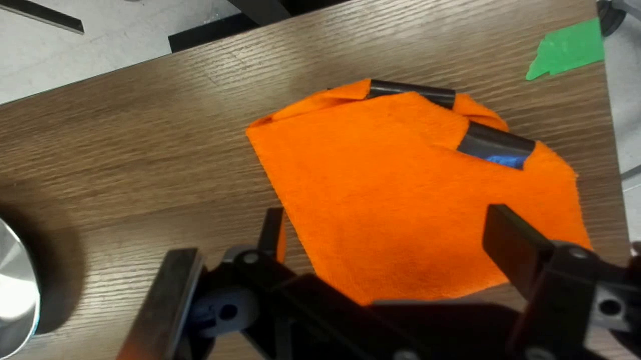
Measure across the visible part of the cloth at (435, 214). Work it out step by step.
Physical span ~ 13.7 cm
Endpoints: (387, 95), (467, 293)
Span in pixels = sqrt((467 - 387)**2 + (293 - 95)**2) = 214 px
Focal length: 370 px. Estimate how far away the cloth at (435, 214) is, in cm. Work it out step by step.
Distance from the camera = focal length * physical span / span in pixels = 370 * 13.7 / 214 = 23.7 cm
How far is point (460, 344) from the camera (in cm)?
8.3
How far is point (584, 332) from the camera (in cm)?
7.7
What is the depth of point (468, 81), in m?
0.23
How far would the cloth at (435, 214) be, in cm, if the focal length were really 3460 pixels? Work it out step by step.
Distance from the camera = focal length * physical span / span in pixels = 3460 * 13.7 / 214 = 221.5 cm
